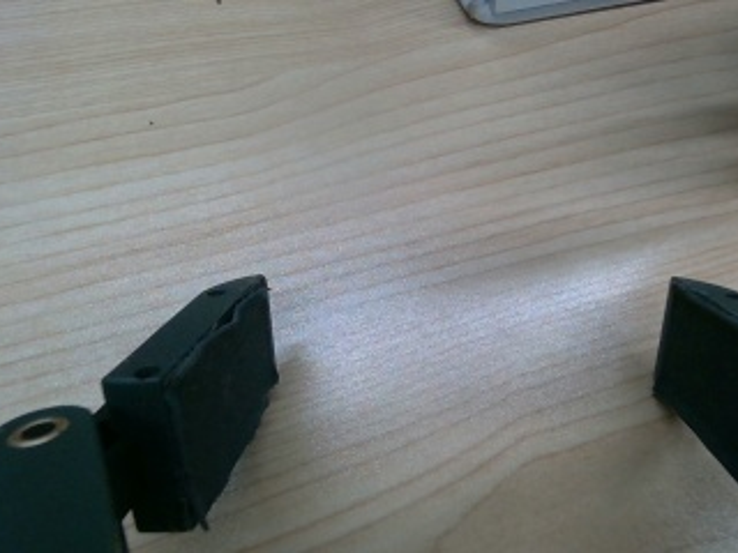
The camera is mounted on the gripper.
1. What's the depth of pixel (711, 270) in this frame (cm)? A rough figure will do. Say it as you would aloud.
Eleven centimetres
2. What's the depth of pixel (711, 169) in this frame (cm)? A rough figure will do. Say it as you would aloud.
Twelve centimetres
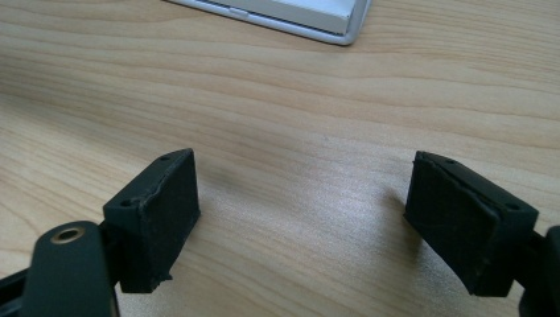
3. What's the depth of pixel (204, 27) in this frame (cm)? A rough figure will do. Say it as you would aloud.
Fifteen centimetres
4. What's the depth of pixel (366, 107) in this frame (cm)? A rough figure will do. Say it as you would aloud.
Twelve centimetres
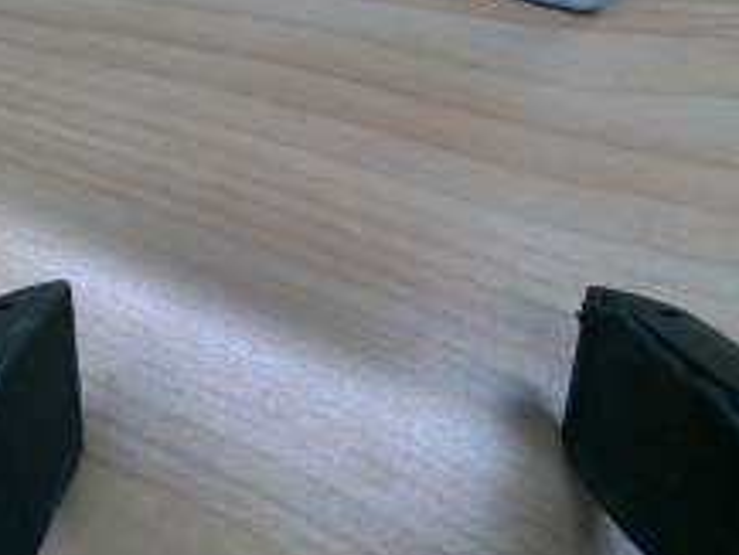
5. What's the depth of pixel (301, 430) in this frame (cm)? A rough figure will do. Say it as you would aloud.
Ten centimetres
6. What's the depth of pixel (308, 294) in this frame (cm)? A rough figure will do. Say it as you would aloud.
Twelve centimetres
